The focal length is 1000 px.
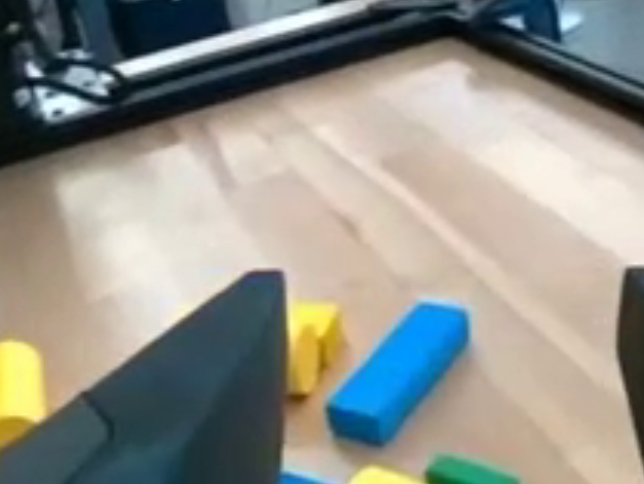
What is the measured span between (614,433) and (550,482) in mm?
34

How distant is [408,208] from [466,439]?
0.20 m

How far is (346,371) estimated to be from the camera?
0.43 metres

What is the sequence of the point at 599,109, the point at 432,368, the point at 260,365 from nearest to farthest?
the point at 260,365, the point at 432,368, the point at 599,109

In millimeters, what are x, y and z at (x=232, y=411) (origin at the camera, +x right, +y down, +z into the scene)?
(-7, 13, 79)

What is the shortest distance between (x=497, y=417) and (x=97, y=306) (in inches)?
9.11

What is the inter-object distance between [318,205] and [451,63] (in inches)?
9.37

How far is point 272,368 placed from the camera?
9.4 centimetres

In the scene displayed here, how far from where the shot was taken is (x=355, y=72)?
0.80m

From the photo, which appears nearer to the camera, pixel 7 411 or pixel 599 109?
pixel 7 411

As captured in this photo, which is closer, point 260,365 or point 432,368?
point 260,365

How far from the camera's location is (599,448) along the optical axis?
359mm

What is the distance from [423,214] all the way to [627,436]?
0.21 m

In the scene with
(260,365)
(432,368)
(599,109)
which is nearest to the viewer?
(260,365)

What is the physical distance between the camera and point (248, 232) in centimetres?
56.9

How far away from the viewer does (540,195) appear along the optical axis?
53.9 centimetres

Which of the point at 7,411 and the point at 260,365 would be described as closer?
the point at 260,365

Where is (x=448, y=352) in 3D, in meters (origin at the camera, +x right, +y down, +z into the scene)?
(0.052, 0.045, 0.416)

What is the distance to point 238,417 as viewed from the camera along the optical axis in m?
0.08

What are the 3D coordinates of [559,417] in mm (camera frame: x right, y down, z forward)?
(89, 65, 378)

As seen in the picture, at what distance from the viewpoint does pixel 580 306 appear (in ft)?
1.44

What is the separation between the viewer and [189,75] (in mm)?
832

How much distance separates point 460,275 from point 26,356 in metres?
0.20
